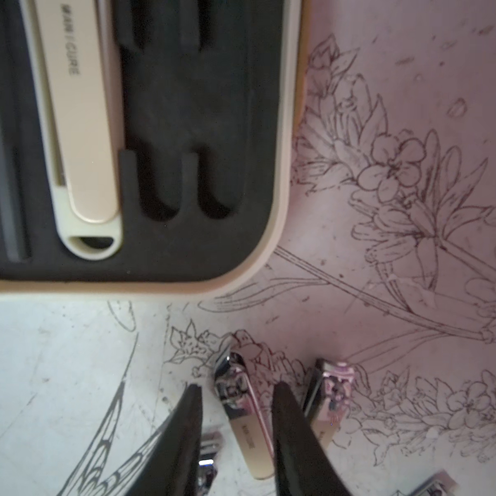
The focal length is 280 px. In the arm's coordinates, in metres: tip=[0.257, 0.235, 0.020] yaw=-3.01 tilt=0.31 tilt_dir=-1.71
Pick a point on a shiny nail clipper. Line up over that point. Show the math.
Shiny nail clipper: pixel (234, 388)
Spot straight below the gripper: (238, 390)
Error right in the picture: about -0.001 m
Error up in the picture: about 0.000 m
Picture right, in the arm's axes = (cos(yaw), sin(yaw)) = (cos(-3.01), sin(-3.01)) = (-0.991, -0.131)
Picture up, in the arm's axes = (-sin(yaw), cos(yaw)) = (0.131, -0.991)
Move = error right * picture right + error up * picture up = -0.001 * (-0.991, -0.131) + 0.000 * (0.131, -0.991) = (0.001, 0.000) m
Goal = tip + move = (0.257, 0.235) + (0.001, 0.000) = (0.258, 0.235) m
Distance to move = sqrt(0.001^2 + 0.000^2) = 0.001 m
Lined up to begin with (within 0.02 m)? 0.001 < 0.02, so yes
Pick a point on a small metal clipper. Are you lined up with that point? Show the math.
Small metal clipper: pixel (327, 400)
Spot straight below the gripper: (238, 390)
Error right in the picture: about 0.034 m
Error up in the picture: about -0.005 m
Picture right, in the arm's axes = (cos(yaw), sin(yaw)) = (cos(-3.01), sin(-3.01)) = (-0.991, -0.131)
Picture up, in the arm's axes = (-sin(yaw), cos(yaw)) = (0.131, -0.991)
Move = error right * picture right + error up * picture up = 0.034 * (-0.991, -0.131) + (-0.005) * (0.131, -0.991) = (-0.034, 0.001) m
Goal = tip + move = (0.257, 0.235) + (-0.034, 0.001) = (0.223, 0.236) m
Distance to move = sqrt((-0.034)^2 + 0.001^2) = 0.034 m
Lined up (within 0.02 m)? 0.034 >= 0.02, so no
